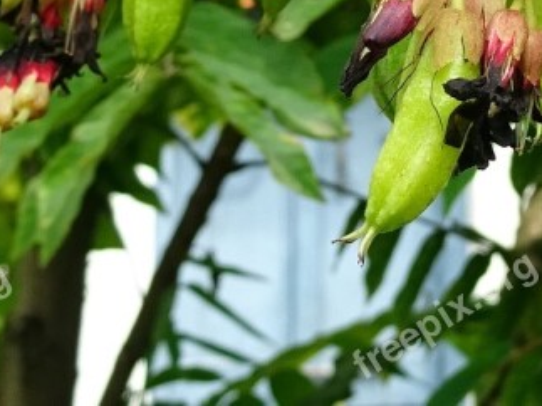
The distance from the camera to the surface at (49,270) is 72.4 centimetres.
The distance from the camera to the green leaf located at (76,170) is 56.3 centimetres.
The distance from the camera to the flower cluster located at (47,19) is 43.2 centimetres.
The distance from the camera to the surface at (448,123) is 34.2 centimetres.
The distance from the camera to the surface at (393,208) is 34.0 centimetres.
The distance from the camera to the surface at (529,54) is 33.8 centimetres.
